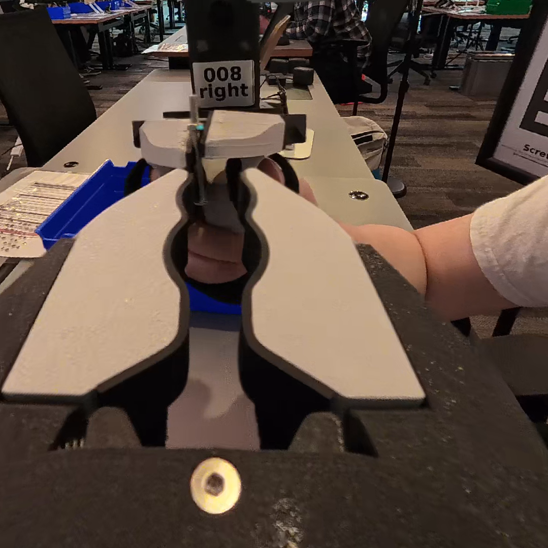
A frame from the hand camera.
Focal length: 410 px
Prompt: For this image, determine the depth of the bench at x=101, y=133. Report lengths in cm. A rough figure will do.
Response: The camera is 104 centimetres from the bench at x=101, y=133.

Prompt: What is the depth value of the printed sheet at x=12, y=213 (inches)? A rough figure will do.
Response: 25 inches from the camera.

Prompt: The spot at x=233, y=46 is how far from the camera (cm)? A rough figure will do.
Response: Roughly 23 centimetres.

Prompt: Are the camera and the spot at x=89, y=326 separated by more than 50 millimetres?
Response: yes

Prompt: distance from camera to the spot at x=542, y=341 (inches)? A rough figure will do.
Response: 26 inches or so.

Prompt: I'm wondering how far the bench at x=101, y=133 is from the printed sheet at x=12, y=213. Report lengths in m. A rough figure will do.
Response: roughly 0.51 metres

